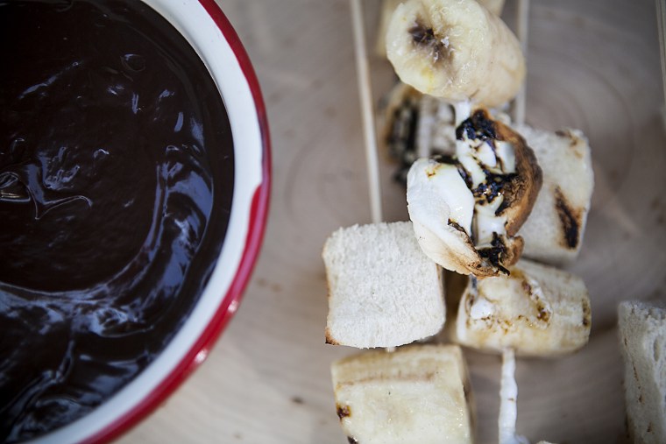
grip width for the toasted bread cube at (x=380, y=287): 0.03 m
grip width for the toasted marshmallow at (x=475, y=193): 0.03 m
